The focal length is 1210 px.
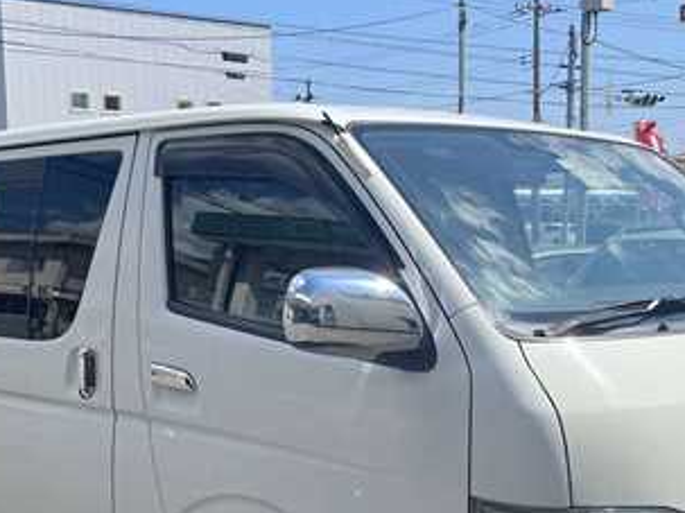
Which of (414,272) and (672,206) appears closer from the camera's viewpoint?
(414,272)

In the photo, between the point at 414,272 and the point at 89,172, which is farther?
the point at 89,172

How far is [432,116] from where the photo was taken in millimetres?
3767

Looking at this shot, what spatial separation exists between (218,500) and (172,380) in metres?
0.39

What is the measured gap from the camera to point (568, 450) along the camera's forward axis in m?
2.63

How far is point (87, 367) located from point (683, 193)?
2.10 meters

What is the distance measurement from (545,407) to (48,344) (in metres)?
1.99

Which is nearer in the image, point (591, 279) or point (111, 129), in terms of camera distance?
point (591, 279)

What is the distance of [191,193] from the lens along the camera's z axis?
12.1 feet

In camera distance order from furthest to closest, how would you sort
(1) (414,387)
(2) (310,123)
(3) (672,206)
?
(3) (672,206) > (2) (310,123) > (1) (414,387)

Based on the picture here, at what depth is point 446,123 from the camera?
3719 mm

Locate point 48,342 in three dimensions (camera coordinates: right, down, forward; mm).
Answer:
(-981, 289, 4038)

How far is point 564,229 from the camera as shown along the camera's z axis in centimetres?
353

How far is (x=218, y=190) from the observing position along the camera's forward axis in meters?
3.61

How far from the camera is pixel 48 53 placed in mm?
41473

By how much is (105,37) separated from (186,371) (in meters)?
40.1

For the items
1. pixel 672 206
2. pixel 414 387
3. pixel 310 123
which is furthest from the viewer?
pixel 672 206

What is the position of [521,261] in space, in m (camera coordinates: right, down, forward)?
(0.48, 0.01, 3.22)

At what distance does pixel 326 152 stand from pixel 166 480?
1.06m

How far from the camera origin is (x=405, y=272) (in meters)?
3.02

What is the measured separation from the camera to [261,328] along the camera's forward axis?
3305 millimetres

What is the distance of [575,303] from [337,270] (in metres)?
0.65

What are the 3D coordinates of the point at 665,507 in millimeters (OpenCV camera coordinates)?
(742, 574, 2706)
